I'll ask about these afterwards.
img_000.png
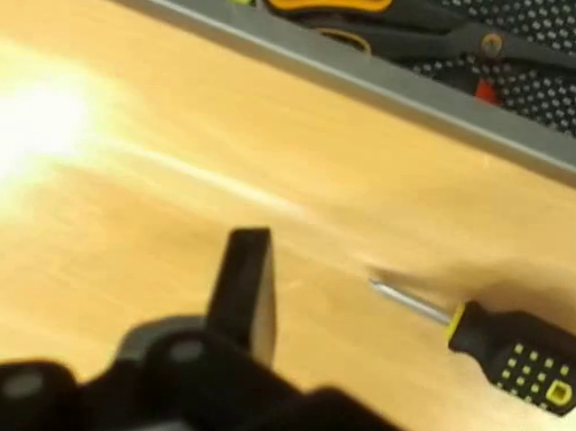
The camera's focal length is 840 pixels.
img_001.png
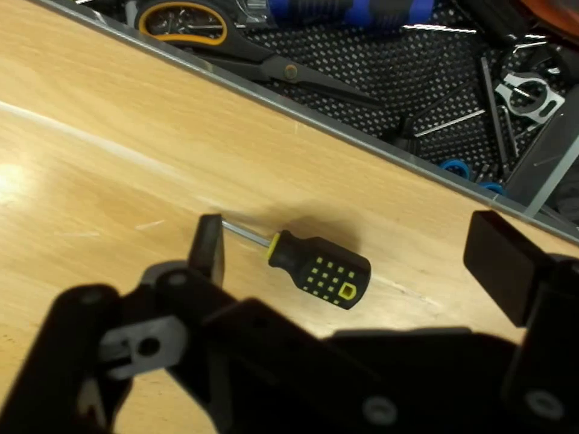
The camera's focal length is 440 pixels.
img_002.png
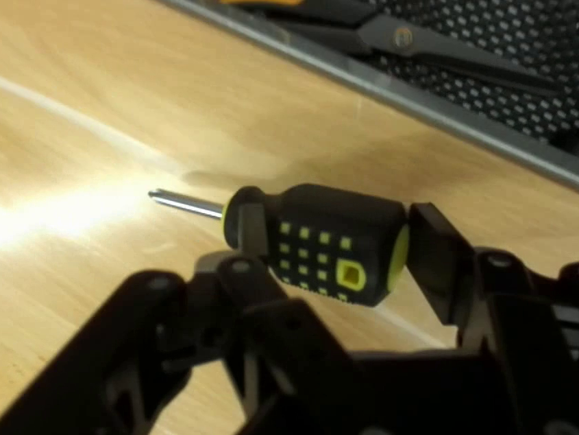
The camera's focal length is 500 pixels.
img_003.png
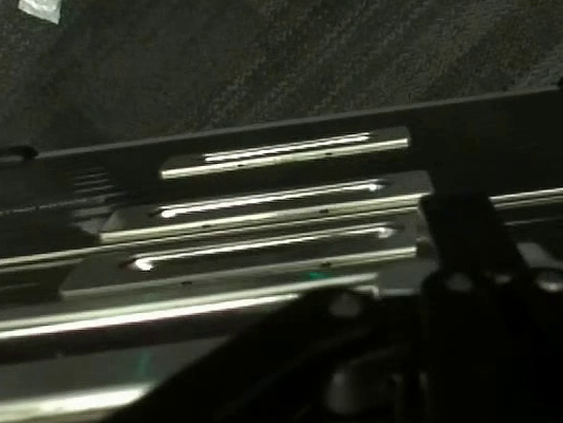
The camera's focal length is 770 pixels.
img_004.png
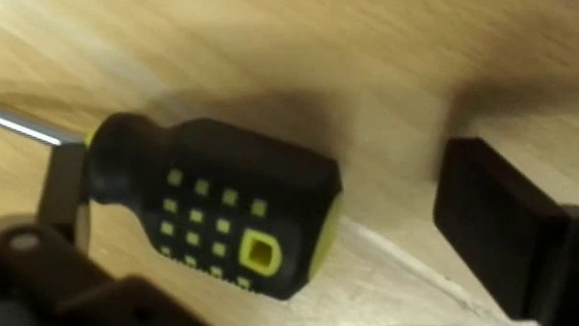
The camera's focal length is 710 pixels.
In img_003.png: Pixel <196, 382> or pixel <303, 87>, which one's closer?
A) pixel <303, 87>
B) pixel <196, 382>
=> B
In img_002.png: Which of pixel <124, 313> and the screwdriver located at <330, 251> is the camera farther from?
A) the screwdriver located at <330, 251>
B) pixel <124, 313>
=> A
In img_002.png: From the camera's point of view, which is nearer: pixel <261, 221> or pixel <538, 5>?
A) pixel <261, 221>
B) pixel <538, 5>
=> A
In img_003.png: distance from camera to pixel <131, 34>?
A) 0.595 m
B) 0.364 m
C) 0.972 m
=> C
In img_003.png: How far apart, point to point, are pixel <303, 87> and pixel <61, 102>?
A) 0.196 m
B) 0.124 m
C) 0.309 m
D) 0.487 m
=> C
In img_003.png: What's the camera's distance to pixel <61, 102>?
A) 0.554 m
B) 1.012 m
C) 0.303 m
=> B
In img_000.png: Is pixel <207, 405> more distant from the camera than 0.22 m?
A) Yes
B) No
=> B
